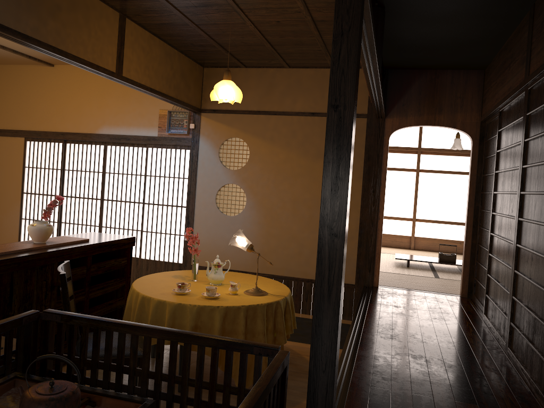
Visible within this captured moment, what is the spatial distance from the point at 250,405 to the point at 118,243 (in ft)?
10.7

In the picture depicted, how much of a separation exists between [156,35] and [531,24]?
3.47 m

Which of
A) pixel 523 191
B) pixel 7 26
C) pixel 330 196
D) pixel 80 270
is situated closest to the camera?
pixel 330 196

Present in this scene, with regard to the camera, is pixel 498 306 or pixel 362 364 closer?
pixel 362 364

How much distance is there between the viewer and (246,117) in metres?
6.02

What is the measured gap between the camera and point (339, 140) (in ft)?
6.03

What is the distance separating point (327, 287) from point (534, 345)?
188 centimetres

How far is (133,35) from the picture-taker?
4.52 metres

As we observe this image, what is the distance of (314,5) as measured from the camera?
3.81m

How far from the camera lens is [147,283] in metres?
3.87

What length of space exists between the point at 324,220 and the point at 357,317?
2.70m

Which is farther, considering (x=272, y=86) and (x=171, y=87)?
(x=272, y=86)

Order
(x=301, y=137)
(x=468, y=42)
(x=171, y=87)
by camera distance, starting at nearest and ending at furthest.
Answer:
(x=468, y=42), (x=171, y=87), (x=301, y=137)

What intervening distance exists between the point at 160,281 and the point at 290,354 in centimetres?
142

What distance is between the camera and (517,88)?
3708mm

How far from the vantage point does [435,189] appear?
1347 centimetres

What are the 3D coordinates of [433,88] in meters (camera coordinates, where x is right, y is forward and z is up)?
(1.87, 5.44, 1.17)

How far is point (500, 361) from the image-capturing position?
131 inches

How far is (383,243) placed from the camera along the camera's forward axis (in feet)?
31.8

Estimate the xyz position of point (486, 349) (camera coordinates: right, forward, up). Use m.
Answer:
(1.63, 3.58, -1.21)

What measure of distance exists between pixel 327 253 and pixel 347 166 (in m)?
0.35

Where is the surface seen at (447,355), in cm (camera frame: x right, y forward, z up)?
(126, 339, -119)

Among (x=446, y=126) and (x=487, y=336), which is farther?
(x=446, y=126)
